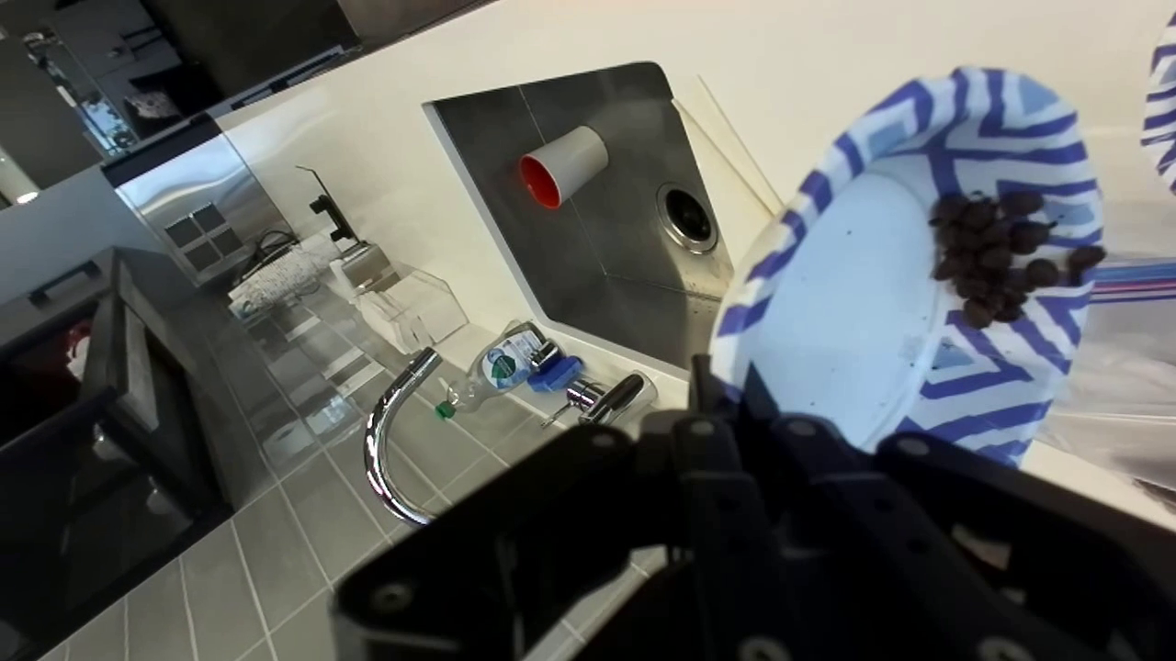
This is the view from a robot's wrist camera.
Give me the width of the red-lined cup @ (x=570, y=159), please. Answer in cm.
Somewhere near 7.7 centimetres.
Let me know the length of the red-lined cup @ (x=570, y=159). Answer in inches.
Roughly 5.2 inches.
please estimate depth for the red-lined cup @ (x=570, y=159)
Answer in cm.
Somewhere near 98.4 centimetres.
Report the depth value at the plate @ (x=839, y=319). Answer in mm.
It's roughly 186 millimetres from the lens.
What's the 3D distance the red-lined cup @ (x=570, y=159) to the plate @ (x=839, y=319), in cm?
Straight line: 84.3 centimetres.
